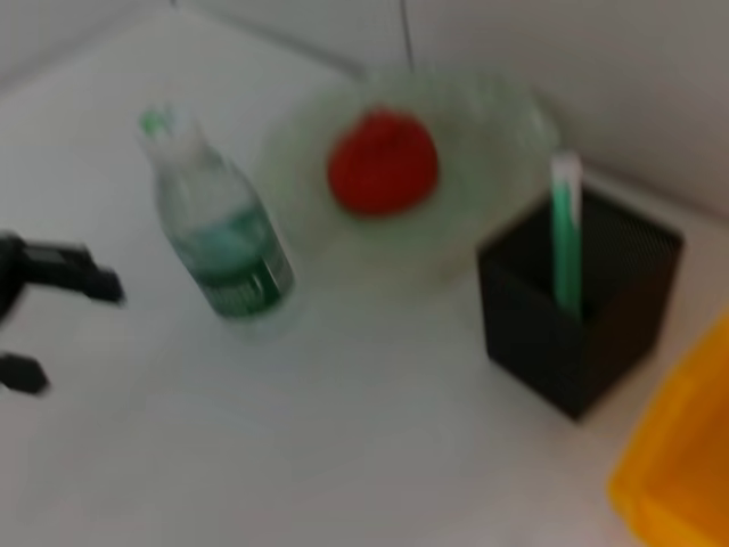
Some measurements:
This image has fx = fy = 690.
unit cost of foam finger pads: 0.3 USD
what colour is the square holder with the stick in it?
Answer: The square holder is black.
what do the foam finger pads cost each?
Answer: 0.3 USD
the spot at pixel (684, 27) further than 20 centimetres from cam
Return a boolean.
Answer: True
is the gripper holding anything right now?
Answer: No, nothing
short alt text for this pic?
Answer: Blurry tabletop with assorted household items
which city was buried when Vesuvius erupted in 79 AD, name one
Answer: Herculaneum was one of the towns buried by the eruption.
